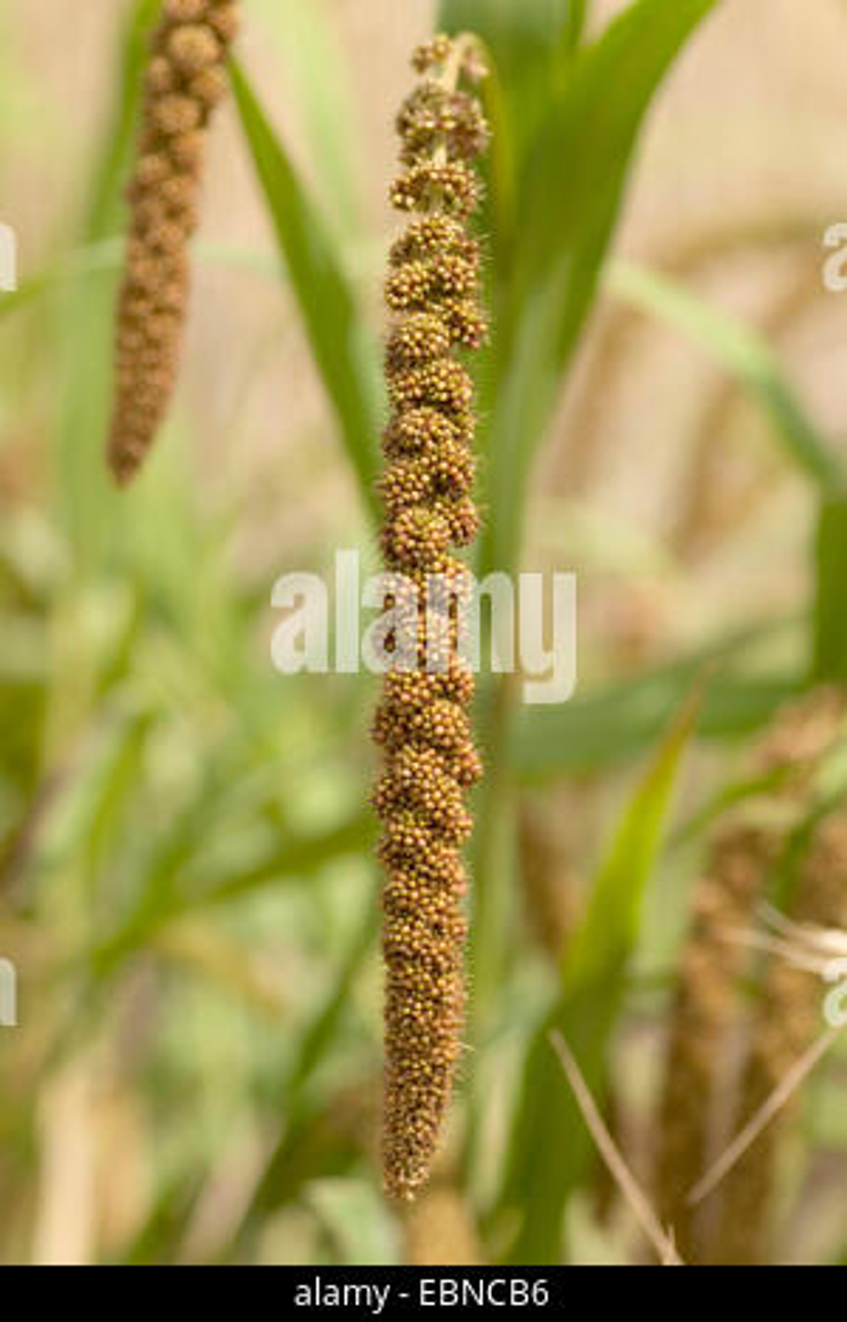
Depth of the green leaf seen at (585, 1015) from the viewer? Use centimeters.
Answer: 45.3 centimeters
